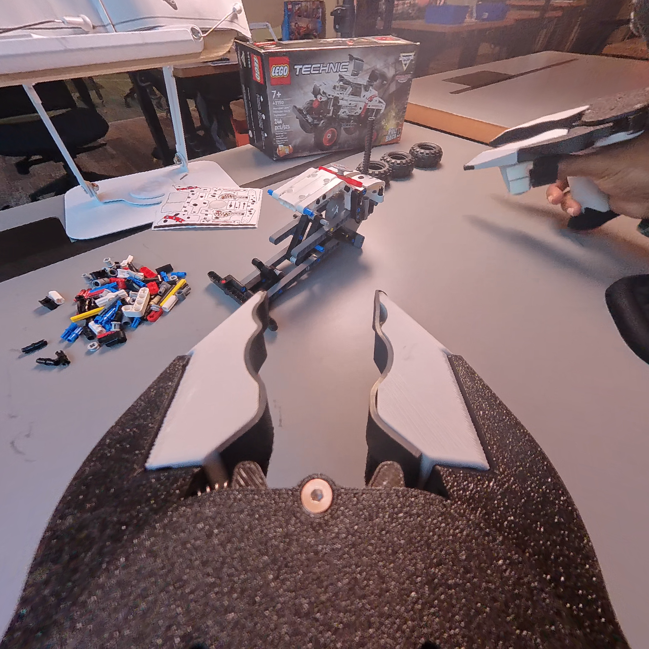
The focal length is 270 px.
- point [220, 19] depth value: 32.0 centimeters
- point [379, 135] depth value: 51.8 centimeters
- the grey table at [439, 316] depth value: 26.0 centimeters
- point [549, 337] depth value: 24.4 centimeters
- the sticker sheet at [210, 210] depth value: 37.0 centimeters
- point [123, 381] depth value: 21.4 centimeters
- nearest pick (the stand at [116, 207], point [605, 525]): point [605, 525]
